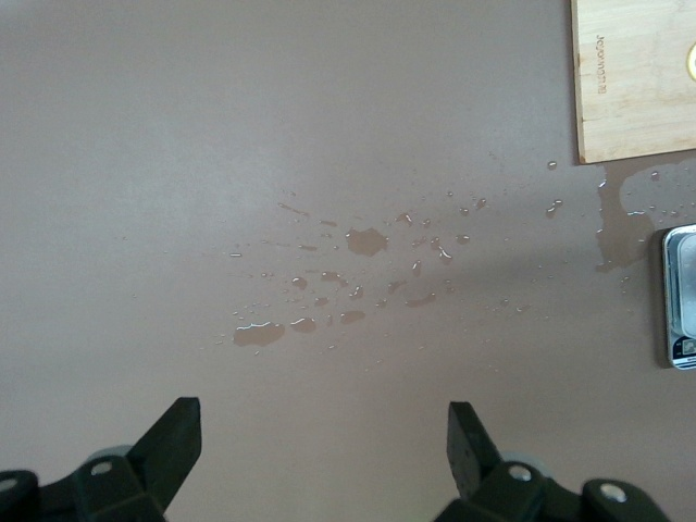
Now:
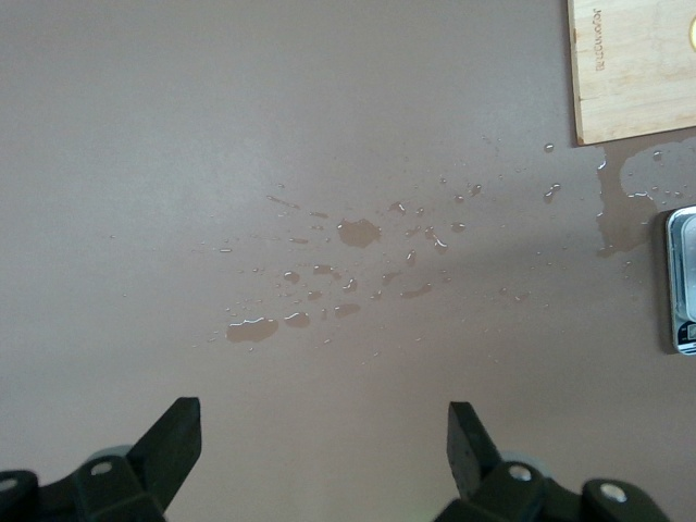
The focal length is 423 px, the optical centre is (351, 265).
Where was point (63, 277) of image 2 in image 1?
[74, 277]
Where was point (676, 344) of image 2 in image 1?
[671, 358]
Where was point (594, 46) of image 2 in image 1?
[596, 70]
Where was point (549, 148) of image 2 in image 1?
[552, 165]
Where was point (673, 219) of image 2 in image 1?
[670, 237]
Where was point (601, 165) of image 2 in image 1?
[602, 184]
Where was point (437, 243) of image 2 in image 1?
[442, 253]
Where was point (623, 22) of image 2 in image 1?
[625, 49]
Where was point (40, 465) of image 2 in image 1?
[41, 465]
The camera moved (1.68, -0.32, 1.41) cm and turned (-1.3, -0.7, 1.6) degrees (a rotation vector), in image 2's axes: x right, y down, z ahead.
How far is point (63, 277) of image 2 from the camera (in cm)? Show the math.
In image 1: (74, 277)
Lens distortion: small
Corrected for the turn = (74, 277) rotated by (1.3, 0.7, -1.6) degrees = (82, 275)
Shift in x = 82 - 63 = 19 px
Pixels from centre = 82 - 351 = -269 px
Depth = (focal length * move right - pixels from centre * move ahead) / shift = (423 * 1.68 - (-269) * 1.41) / 19 = (710.64 - (-379.29)) / 19 = 1089.93 / 19 = 57.4 cm
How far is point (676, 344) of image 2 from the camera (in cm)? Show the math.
In image 1: (671, 358)
Lens distortion: small
Corrected for the turn = (671, 358) rotated by (1.3, 0.7, -1.6) degrees = (680, 340)
Shift in x = 680 - 676 = 4 px, too small to triangulate
Depth by eye ≈ 57.1 cm
